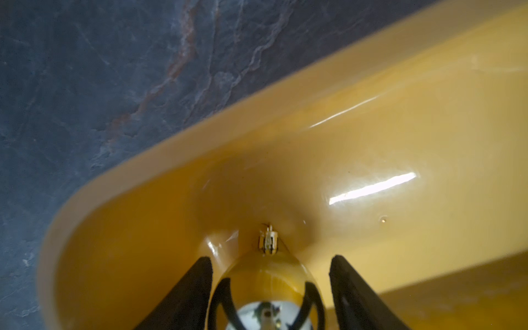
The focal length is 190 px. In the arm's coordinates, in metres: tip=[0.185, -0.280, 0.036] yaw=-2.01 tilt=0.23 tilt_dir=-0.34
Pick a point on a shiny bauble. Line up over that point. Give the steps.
Shiny bauble: pixel (266, 283)
Going straight down, the gripper lands at: (267, 246)
Error right in the picture ≈ 0.001 m
Error up in the picture ≈ 0.013 m (as if seen from straight overhead; perspective puts the point's pixel below the landing spot)
Picture right, in the arm's axes = (cos(yaw), sin(yaw)) = (cos(-2.01), sin(-2.01)) = (-0.425, -0.905)
Picture up, in the arm's axes = (-sin(yaw), cos(yaw)) = (0.905, -0.425)
Move = error right * picture right + error up * picture up = 0.001 * (-0.425, -0.905) + 0.013 * (0.905, -0.425) = (0.011, -0.006) m
Target = tip + move = (0.185, -0.280) + (0.011, -0.006) = (0.196, -0.286) m
Length of the move = sqrt(0.011^2 + (-0.006)^2) = 0.013 m
Already lined up (within 0.02 m)? 0.013 < 0.02, so yes
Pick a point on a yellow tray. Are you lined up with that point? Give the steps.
Yellow tray: pixel (371, 128)
Going straight down, the gripper lands at: (267, 246)
Error right in the picture ≈ 0.055 m
Error up in the picture ≈ 0.064 m
Picture right, in the arm's axes = (cos(yaw), sin(yaw)) = (cos(-2.01), sin(-2.01)) = (-0.425, -0.905)
Picture up, in the arm's axes = (-sin(yaw), cos(yaw)) = (0.905, -0.425)
Move = error right * picture right + error up * picture up = 0.055 * (-0.425, -0.905) + 0.064 * (0.905, -0.425) = (0.035, -0.077) m
Target = tip + move = (0.185, -0.280) + (0.035, -0.077) = (0.220, -0.357) m
Length of the move = sqrt(0.035^2 + (-0.077)^2) = 0.085 m
Lined up (within 0.02 m)? 0.085 >= 0.02, so no
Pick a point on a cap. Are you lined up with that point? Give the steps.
Cap: pixel (268, 239)
Going straight down, the gripper lands at: (267, 246)
Error right in the picture ≈ 0.001 m
Error up in the picture ≈ 0.003 m
Picture right, in the arm's axes = (cos(yaw), sin(yaw)) = (cos(-2.01), sin(-2.01)) = (-0.425, -0.905)
Picture up, in the arm's axes = (-sin(yaw), cos(yaw)) = (0.905, -0.425)
Move = error right * picture right + error up * picture up = 0.001 * (-0.425, -0.905) + 0.003 * (0.905, -0.425) = (0.002, -0.002) m
Target = tip + move = (0.185, -0.280) + (0.002, -0.002) = (0.187, -0.282) m
Length of the move = sqrt(0.002^2 + (-0.002)^2) = 0.003 m
Lined up (within 0.02 m)? 0.003 < 0.02, so yes
